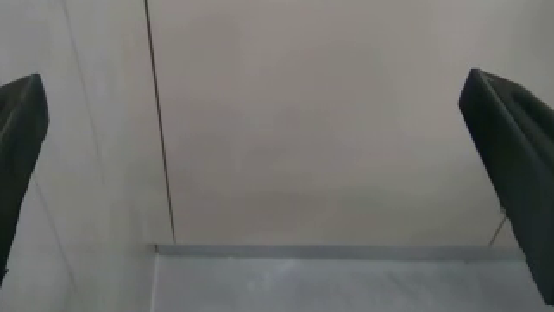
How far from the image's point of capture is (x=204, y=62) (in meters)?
0.505

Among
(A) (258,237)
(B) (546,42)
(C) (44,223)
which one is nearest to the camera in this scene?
(C) (44,223)

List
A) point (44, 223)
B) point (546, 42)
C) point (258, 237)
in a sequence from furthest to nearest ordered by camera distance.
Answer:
1. point (258, 237)
2. point (546, 42)
3. point (44, 223)

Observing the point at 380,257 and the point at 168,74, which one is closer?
the point at 168,74

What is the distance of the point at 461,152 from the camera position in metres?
0.619

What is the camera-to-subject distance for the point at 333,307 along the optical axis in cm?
80.3

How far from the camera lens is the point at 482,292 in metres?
0.836

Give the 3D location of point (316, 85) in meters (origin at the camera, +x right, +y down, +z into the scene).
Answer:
(0.036, -0.067, 0.534)

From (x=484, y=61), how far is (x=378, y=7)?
0.392 feet

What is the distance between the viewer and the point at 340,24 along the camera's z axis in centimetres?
48.4

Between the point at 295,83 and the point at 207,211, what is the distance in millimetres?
222

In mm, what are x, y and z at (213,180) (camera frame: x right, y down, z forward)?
(-73, 26, 635)

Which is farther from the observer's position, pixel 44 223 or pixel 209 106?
pixel 209 106

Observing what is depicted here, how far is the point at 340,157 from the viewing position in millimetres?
617

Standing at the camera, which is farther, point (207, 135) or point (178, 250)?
point (178, 250)

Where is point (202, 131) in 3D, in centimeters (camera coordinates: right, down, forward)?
(-7.7, -2.5, 57.5)

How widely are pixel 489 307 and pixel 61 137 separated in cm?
68.4

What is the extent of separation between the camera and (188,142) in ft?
1.919

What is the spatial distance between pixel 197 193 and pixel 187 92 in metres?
0.161

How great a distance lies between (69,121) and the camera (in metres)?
0.347

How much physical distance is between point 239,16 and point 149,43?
8.4 cm

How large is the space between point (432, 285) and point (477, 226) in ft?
0.473

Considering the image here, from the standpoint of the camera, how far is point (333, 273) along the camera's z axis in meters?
0.826
